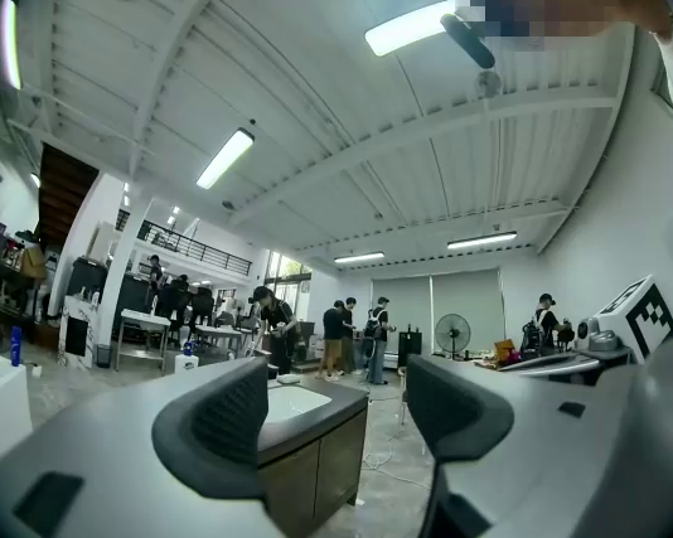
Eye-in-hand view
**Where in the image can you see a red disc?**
I can't see the red disc here.

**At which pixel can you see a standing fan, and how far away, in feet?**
column 451, row 331, 12.5 feet

